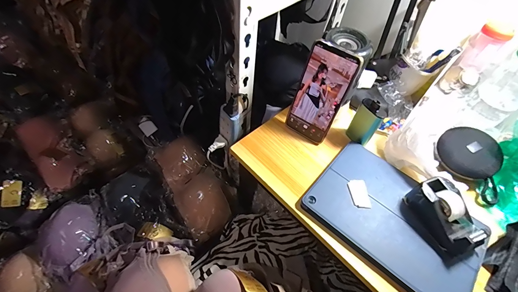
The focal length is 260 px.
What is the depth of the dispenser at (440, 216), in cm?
37.5
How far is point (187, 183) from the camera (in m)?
0.573
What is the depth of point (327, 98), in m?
0.427
